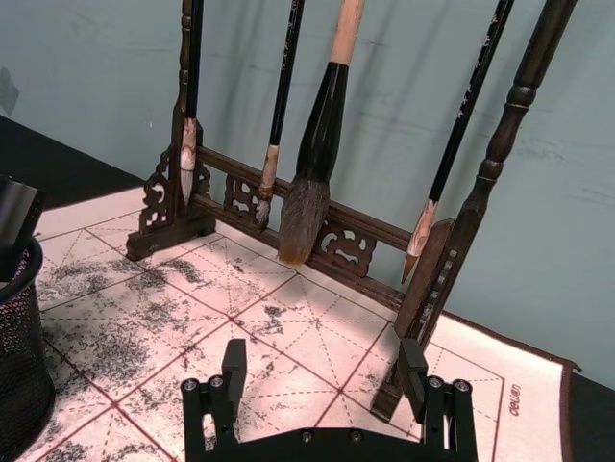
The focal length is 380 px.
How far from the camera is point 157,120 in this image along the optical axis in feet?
1.61

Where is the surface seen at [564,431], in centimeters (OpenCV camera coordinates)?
(18.2, 14.0, 26.3)

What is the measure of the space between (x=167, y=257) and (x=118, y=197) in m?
0.15

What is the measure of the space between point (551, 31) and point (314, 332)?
24.7 cm

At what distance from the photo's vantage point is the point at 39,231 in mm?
364

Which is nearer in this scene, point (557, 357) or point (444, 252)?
point (444, 252)

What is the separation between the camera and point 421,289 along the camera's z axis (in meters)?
0.25

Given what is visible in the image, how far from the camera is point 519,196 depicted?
31.5 cm

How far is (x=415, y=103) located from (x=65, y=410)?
1.121ft

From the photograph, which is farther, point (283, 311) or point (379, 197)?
point (379, 197)

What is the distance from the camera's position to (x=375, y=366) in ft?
0.94

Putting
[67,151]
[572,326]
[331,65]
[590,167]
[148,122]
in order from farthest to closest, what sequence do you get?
[67,151] → [148,122] → [572,326] → [590,167] → [331,65]

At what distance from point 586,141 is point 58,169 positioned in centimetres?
58.3

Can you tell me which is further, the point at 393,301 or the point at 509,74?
the point at 509,74

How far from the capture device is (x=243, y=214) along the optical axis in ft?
1.09

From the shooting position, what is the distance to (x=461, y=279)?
0.36 meters

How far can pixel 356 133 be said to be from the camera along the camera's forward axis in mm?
369

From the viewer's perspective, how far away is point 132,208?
1.441 ft

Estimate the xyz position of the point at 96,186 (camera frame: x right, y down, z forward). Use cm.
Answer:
(-26.4, -5.7, 47.5)

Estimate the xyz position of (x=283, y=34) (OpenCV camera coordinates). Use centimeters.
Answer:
(-2.1, -19.7, 37.6)

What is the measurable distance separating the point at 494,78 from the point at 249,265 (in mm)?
271

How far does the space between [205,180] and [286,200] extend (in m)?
0.15

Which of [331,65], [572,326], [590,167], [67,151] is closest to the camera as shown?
[331,65]
